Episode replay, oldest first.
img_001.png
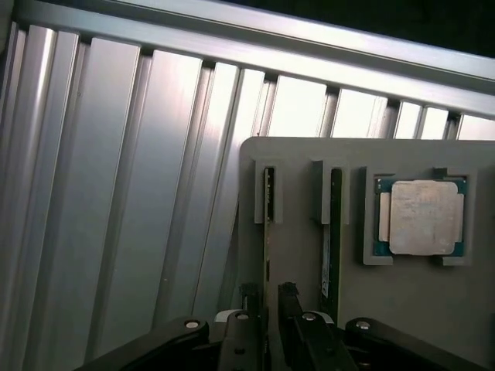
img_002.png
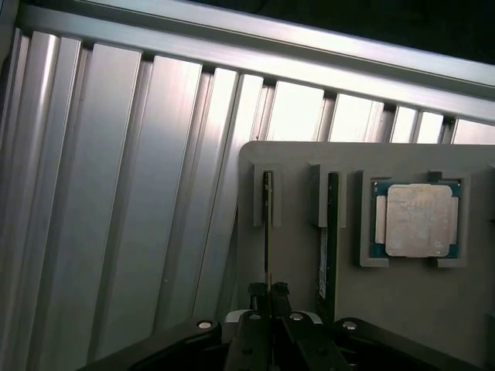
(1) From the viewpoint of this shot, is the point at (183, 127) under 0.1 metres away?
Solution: No.
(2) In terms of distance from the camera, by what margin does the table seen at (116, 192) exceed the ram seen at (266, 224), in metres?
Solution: 0.03 metres.
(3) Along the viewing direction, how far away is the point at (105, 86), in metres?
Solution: 0.19 metres.
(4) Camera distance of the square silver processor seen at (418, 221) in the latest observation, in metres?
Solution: 0.18 metres.
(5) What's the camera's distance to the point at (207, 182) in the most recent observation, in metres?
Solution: 0.20 metres.
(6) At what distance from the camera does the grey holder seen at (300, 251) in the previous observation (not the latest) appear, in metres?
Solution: 0.19 metres.
